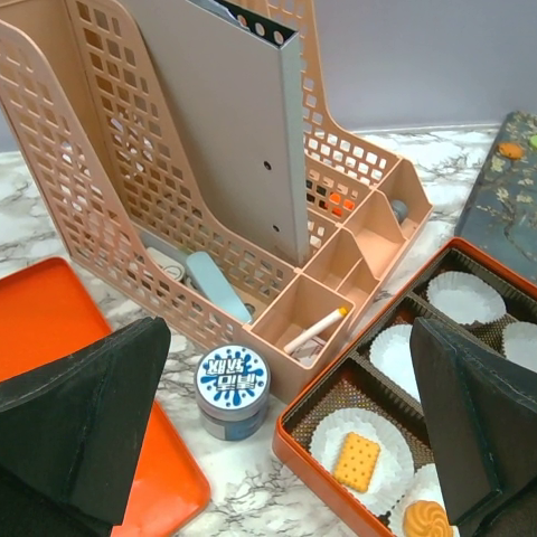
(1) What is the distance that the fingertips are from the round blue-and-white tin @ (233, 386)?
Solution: Roughly 9.2 inches
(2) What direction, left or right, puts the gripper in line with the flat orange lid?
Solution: Left
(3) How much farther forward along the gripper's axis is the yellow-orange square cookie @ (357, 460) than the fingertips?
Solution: Roughly 1.7 inches
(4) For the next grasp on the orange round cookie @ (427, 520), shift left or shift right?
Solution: Right
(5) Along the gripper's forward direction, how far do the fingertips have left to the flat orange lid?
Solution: Roughly 5.9 inches
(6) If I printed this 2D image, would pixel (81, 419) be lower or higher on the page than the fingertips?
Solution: Lower
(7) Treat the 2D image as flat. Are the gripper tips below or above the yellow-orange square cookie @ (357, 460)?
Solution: Above
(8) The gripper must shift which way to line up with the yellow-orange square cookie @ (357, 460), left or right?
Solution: Right
